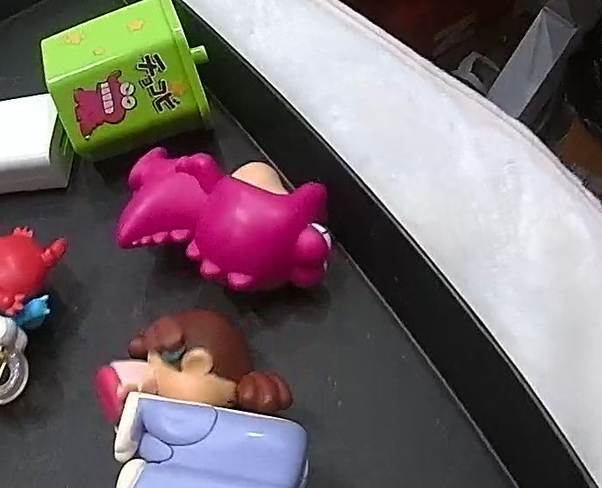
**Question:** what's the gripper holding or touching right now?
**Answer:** nothing that can be seen

**Question:** how much behind the spot at pixel (210, 483) is the magenta dinosaur at pixel (242, 223)
Report lengths in meters.
**Answer:** by 0.070 metres

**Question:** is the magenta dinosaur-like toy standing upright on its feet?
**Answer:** No, it's lying down.

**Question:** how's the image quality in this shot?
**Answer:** It's a bit soft and grainy, but the main toys are bright enough to make out clearly.

**Question:** Distance, the red crab toy at pixel (8, 272) to the spot at pixel (210, 483), in meters?
**Answer:** I'd say 0.107 metres.

